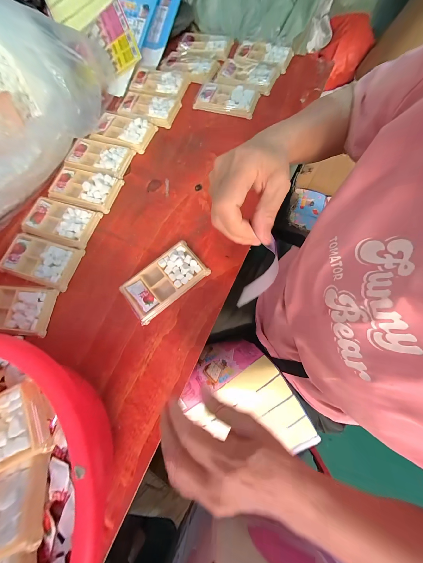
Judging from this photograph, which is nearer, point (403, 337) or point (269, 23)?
point (403, 337)

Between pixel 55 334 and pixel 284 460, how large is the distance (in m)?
0.356

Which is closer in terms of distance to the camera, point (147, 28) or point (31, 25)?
point (31, 25)

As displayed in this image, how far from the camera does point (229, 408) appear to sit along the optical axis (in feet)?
0.630

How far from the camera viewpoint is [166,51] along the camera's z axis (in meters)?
0.476

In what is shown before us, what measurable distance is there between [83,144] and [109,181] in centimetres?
12.8

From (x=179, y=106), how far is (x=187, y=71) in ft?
0.321

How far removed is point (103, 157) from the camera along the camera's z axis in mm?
396

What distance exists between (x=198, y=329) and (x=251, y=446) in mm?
166

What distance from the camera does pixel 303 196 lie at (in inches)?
36.60

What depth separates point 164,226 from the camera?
0.361 meters

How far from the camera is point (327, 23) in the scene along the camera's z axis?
752mm

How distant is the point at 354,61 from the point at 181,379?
1.204m

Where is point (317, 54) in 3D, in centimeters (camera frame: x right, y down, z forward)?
(42.1, -90.2, 75.2)

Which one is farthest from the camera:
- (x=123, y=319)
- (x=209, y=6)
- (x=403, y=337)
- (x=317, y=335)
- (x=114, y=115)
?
(x=209, y=6)

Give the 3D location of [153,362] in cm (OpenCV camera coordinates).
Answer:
(-8.9, 12.4, 29.1)

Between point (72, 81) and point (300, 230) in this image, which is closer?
point (72, 81)

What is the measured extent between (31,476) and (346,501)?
0.291 meters

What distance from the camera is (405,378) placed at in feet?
0.481

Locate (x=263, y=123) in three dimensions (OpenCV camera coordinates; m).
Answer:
(0.116, -0.351, 0.421)

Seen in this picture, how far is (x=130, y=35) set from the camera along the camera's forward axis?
446mm

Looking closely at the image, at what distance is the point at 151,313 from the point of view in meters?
0.303

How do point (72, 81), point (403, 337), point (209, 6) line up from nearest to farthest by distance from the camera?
point (403, 337) < point (72, 81) < point (209, 6)
